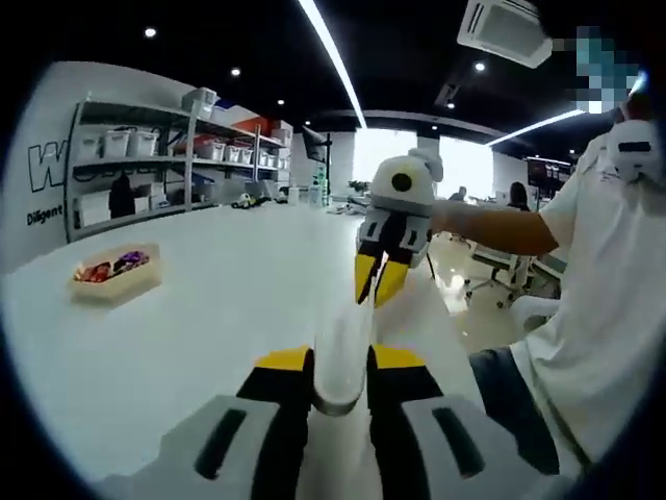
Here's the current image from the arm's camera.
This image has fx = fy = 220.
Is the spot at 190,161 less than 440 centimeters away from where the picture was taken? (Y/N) Y
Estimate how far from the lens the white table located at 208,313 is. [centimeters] about 19.6 centimeters
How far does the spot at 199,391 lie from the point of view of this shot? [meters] about 0.104 meters
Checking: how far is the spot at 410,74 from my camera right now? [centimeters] about 265.1 centimeters
